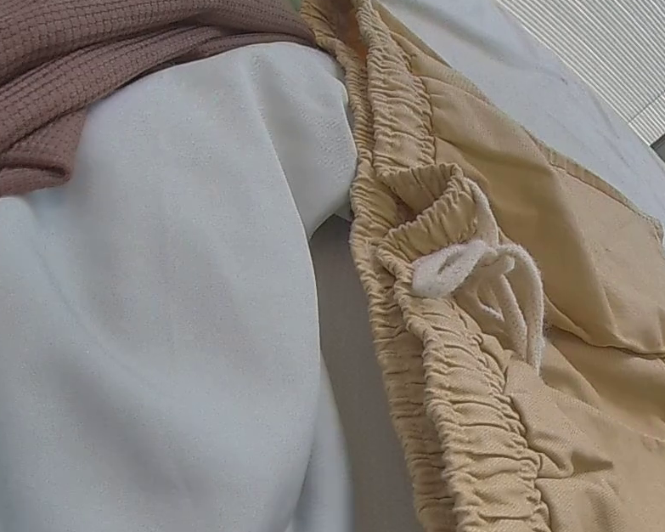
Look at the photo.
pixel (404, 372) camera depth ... 0.111 m
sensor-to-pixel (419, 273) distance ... 0.127 m
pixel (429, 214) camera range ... 0.142 m
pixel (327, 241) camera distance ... 0.170 m
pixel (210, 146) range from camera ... 0.134 m
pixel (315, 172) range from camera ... 0.161 m
